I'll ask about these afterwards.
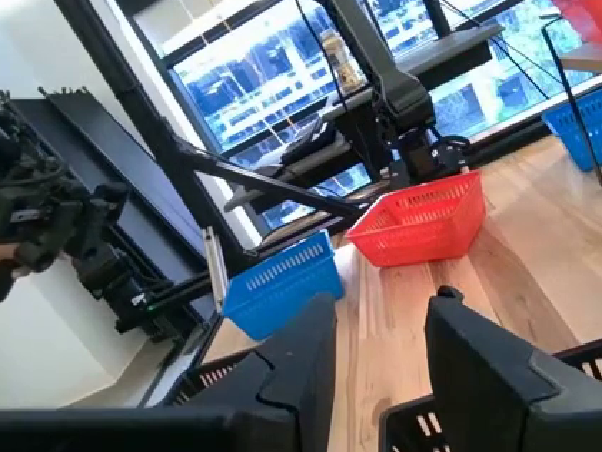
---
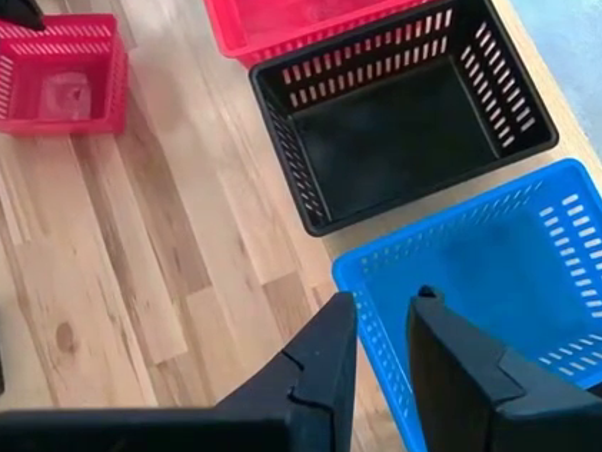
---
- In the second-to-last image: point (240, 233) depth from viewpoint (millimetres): 842
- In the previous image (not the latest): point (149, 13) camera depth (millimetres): 3275
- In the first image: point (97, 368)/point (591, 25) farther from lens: point (97, 368)
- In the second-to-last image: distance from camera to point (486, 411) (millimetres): 70
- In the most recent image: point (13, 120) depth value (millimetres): 469
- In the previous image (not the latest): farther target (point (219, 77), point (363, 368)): point (219, 77)
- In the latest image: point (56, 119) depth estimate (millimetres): 470
